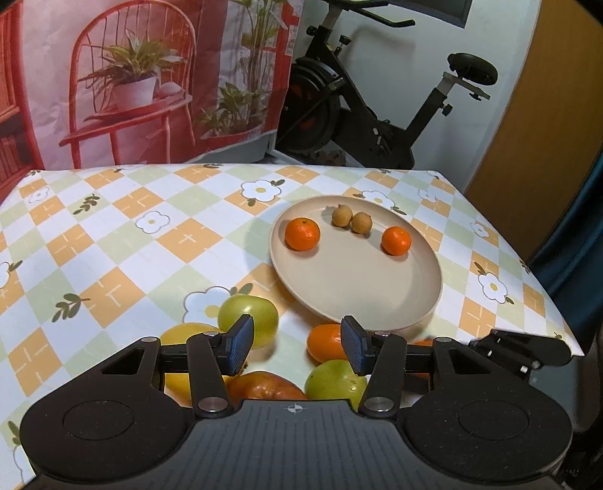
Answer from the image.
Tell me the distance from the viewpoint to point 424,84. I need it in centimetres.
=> about 105.3 cm
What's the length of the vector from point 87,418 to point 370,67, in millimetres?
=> about 1547 mm
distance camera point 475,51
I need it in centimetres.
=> about 81.1 cm
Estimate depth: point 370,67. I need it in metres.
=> about 1.160 m
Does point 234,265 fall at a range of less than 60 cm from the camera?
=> yes
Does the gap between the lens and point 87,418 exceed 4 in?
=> no
